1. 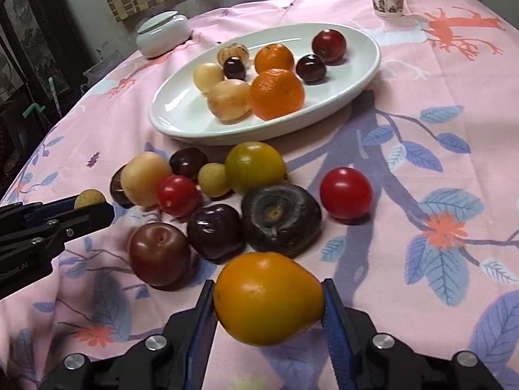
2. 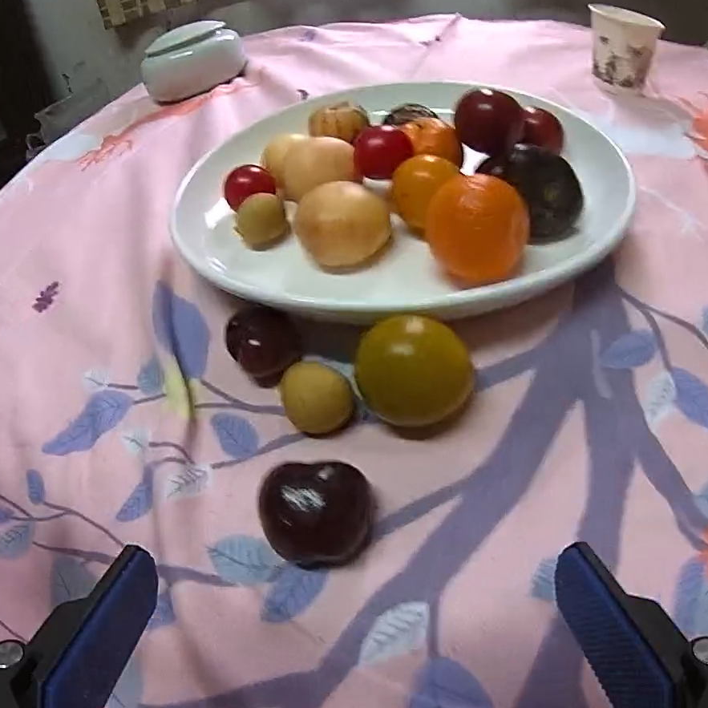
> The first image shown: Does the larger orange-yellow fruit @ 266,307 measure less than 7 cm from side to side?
yes
